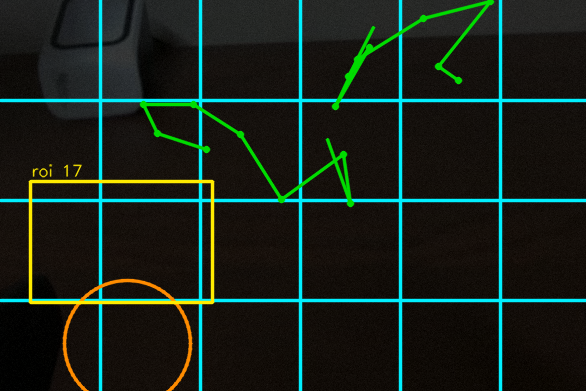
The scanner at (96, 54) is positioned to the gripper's left.
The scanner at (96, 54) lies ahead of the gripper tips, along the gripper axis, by three hundred seventy-three millimetres.
